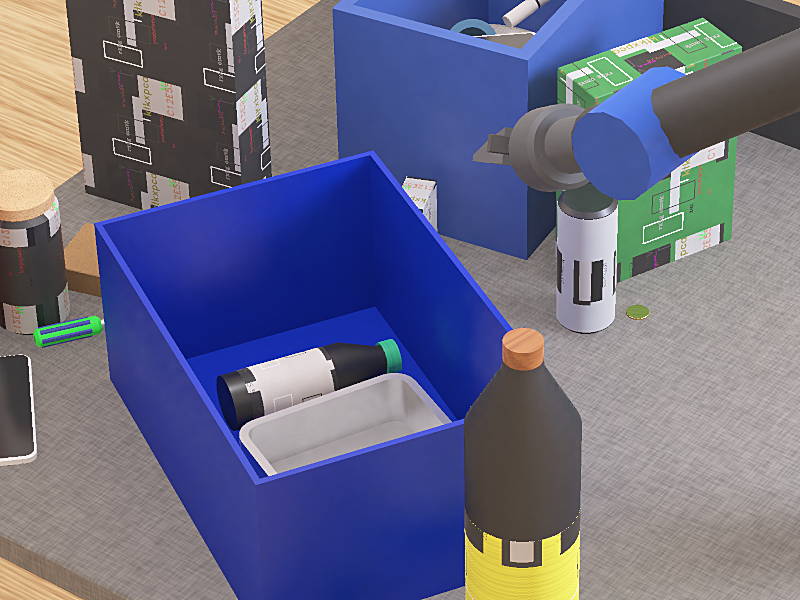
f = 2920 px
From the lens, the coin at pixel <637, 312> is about 266 cm away.
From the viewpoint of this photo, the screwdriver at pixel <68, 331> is 263 cm away.
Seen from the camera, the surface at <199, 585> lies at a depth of 238 cm.
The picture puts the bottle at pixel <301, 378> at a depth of 252 cm.
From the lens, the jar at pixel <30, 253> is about 259 cm away.
